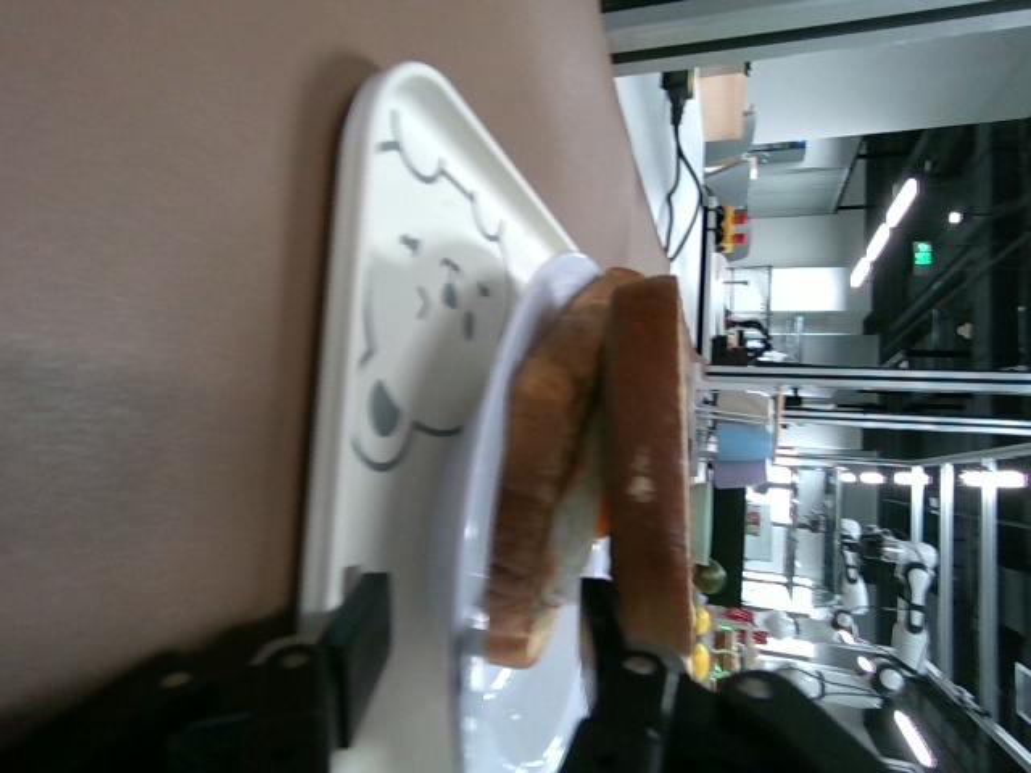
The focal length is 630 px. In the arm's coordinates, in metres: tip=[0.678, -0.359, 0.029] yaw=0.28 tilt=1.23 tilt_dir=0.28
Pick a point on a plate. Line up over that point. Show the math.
Plate: at (517, 715)
Going straight down, the gripper lands at: (481, 629)
Gap right in the image ≈ 0.049 m
Gap up in the image ≈ -0.056 m
Image right, in the arm's axes = (cos(yaw), sin(yaw)) = (cos(0.28), sin(0.28)) = (0.961, 0.276)
Image up, in the arm's axes = (-sin(yaw), cos(yaw)) = (-0.276, 0.961)
Move = gap right × image right + gap up × image up = 0.049 × (0.961, 0.276) + (-0.056) × (-0.276, 0.961) = (0.063, -0.040) m
New position = tip + move = (0.678, -0.359) + (0.063, -0.040) = (0.741, -0.399) m
Distance to move = √(0.063² + (-0.040)²) = 0.075 m
Lined up already (within 0.02 m)? 0.075 ≥ 0.02, so no
